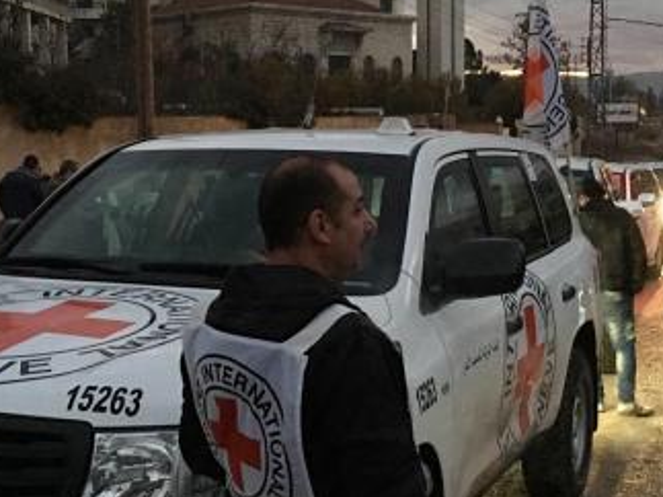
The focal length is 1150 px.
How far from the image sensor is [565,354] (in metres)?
5.50

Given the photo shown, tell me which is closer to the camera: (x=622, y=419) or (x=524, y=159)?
(x=524, y=159)

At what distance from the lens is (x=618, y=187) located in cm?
1773

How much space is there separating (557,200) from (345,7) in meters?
58.6

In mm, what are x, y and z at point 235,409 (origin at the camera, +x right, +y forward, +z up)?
(-181, 2151, -302)

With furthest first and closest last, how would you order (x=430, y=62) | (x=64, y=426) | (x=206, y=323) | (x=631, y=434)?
1. (x=430, y=62)
2. (x=631, y=434)
3. (x=64, y=426)
4. (x=206, y=323)

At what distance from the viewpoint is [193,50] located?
42.3m

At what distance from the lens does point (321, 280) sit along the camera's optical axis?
2148 millimetres

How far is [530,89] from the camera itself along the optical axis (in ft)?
35.2

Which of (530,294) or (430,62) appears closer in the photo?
(530,294)

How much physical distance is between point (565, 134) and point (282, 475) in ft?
30.4

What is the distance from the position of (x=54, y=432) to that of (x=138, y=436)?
20cm

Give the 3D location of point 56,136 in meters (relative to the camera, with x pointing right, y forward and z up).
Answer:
(-5.68, 23.92, 2.31)

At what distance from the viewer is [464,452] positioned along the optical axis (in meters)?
3.86

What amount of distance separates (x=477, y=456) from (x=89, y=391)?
1695mm

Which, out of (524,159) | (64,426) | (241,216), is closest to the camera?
(64,426)

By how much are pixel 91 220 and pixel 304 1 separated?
189 ft

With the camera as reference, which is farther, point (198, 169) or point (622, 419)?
point (622, 419)

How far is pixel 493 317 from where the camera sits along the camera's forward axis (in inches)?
170

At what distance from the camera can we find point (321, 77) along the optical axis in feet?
125

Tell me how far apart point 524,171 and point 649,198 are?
443 inches

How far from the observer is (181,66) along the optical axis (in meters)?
34.6

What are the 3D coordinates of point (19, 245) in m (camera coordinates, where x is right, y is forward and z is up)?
(-1.18, 4.39, 0.01)
